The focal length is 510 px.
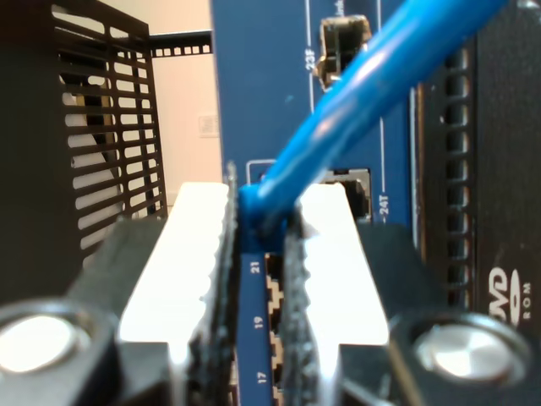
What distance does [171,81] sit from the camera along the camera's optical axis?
8.356 ft

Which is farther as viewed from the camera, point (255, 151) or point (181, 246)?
point (255, 151)

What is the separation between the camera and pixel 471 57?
10.4 cm

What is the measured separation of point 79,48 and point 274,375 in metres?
0.322

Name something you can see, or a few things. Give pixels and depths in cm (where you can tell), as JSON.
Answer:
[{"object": "bright-blue cable", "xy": [364, 93]}, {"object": "blue network switch", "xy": [254, 102], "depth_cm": 11.9}, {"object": "numbered ports", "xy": [279, 296]}]

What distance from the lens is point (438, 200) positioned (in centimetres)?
10.8

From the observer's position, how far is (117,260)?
0.081 meters

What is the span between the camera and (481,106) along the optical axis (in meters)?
0.105

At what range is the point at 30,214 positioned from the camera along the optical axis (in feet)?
1.004

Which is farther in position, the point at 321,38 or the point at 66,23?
the point at 66,23

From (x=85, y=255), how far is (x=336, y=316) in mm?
327

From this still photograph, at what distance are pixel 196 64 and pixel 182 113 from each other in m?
0.245

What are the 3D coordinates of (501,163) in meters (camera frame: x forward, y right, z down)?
(0.105, 0.046, -0.008)

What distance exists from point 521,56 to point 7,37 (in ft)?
0.933

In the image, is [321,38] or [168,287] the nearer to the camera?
[168,287]

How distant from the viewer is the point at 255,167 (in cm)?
12.1

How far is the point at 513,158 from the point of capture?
0.105 meters

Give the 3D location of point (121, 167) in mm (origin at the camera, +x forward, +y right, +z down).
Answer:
(436, -131, -29)
